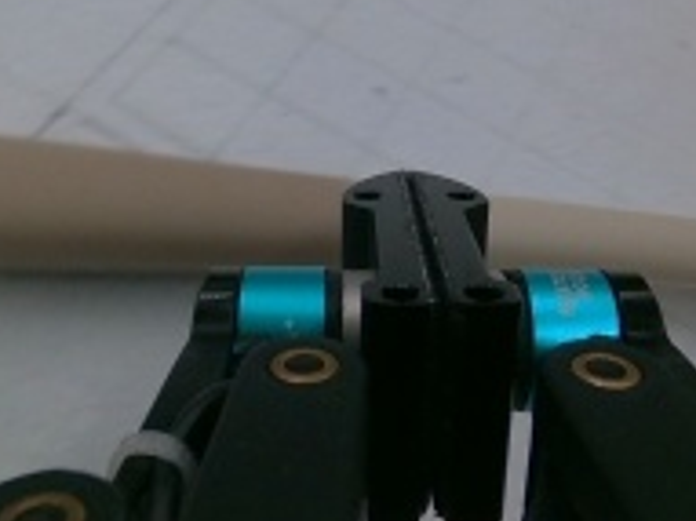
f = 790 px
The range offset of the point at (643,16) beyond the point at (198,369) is 0.109 metres.
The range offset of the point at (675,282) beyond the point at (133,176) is 0.027 metres.
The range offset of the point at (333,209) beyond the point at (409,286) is 0.039 metres.
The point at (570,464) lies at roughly 0.062 metres from the camera.
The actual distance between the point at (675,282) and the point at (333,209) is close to 0.071 metres.
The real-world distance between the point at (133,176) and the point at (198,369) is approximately 0.055 metres.
